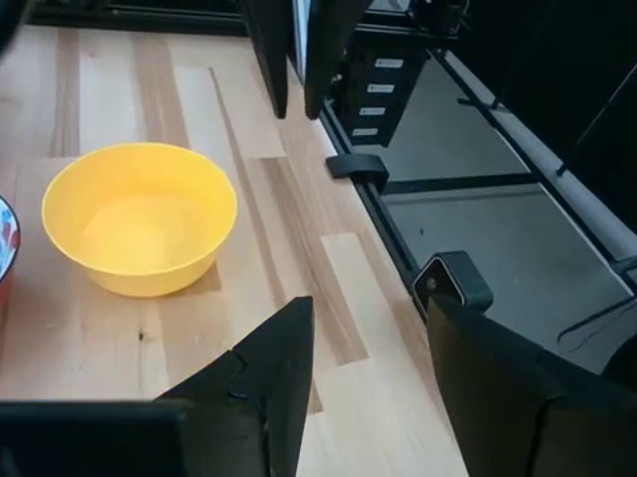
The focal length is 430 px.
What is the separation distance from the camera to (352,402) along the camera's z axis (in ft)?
0.907

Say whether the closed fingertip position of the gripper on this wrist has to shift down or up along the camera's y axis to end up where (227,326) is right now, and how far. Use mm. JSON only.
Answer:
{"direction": "down", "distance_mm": 40}

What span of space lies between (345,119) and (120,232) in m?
0.459

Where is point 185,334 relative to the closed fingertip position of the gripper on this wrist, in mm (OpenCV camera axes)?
(-102, 43, 175)

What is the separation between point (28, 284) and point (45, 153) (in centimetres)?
13.0

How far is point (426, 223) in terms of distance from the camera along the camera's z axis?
1616 millimetres

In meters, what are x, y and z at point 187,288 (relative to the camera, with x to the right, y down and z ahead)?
(-0.092, 0.035, 0.306)

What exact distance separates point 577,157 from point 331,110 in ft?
6.355

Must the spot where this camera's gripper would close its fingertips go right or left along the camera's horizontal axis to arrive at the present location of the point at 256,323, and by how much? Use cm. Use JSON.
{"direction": "left", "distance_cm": 5.7}

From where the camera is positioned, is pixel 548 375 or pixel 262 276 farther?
pixel 262 276

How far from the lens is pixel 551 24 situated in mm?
2003

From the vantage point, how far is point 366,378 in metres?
0.289

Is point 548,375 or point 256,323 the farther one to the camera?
point 256,323

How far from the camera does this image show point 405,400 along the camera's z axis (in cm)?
28.4

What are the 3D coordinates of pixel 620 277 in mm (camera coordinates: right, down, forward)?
(1203, 156, 1647)

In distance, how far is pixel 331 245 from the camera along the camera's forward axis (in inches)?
14.13

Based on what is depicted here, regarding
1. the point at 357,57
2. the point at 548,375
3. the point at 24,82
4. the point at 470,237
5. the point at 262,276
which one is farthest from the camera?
the point at 470,237

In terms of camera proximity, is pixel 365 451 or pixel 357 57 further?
pixel 357 57

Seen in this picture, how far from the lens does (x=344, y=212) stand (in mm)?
387

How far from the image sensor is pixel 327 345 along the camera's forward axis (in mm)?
299

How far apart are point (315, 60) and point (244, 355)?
0.195m

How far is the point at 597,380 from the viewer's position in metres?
0.062

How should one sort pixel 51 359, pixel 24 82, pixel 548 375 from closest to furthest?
pixel 548 375
pixel 51 359
pixel 24 82

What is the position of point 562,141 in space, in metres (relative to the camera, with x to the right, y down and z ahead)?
(1.190, -0.476, 2.042)

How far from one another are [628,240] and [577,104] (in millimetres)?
669

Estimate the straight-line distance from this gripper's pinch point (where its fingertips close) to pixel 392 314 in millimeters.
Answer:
225

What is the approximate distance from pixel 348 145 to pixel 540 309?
1.307 meters
